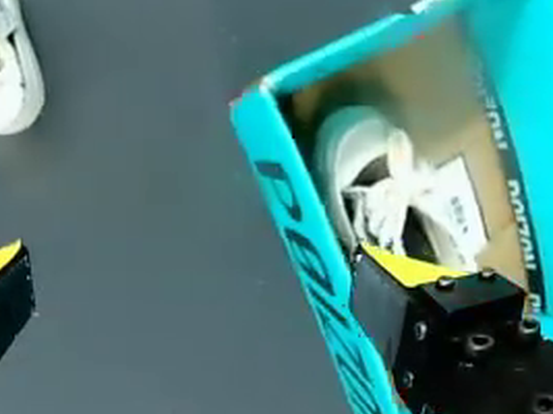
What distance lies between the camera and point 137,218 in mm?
381

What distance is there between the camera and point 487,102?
43.6cm

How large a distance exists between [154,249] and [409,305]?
326 millimetres

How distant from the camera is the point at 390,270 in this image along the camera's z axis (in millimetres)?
107

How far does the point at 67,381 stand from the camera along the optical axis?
383mm

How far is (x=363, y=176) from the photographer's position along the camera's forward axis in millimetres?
370

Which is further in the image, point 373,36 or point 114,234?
point 114,234

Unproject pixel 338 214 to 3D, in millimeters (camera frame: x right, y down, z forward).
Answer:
(54, 7, 378)

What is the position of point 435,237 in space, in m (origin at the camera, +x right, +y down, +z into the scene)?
(0.144, 0.033, 0.378)

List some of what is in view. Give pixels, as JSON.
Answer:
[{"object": "shoebox", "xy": [301, 210]}]

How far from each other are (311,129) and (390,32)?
5.31 inches

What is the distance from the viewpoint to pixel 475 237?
18.26 inches

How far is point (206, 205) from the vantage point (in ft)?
1.293

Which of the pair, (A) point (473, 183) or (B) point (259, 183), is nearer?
(B) point (259, 183)

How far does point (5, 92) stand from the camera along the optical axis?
0.311 m

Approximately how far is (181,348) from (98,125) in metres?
0.227

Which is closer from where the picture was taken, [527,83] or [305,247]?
[305,247]

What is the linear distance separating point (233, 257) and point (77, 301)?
5.97 inches
